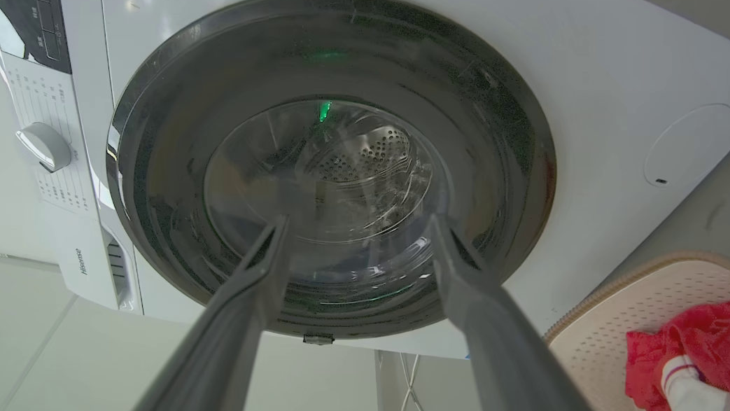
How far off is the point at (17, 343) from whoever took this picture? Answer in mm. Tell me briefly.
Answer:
Along the camera's viewing axis, the point at (17, 343) is 872 mm out.
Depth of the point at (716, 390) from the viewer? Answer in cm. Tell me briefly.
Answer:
The depth of the point at (716, 390) is 33.7 cm.
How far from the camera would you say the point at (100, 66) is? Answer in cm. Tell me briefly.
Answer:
In this image, the depth of the point at (100, 66) is roughly 34.4 cm.
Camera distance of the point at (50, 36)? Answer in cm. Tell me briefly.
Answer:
The camera sees the point at (50, 36) at a depth of 33.1 cm.
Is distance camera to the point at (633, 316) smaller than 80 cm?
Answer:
Yes
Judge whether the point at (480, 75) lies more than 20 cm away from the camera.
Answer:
Yes
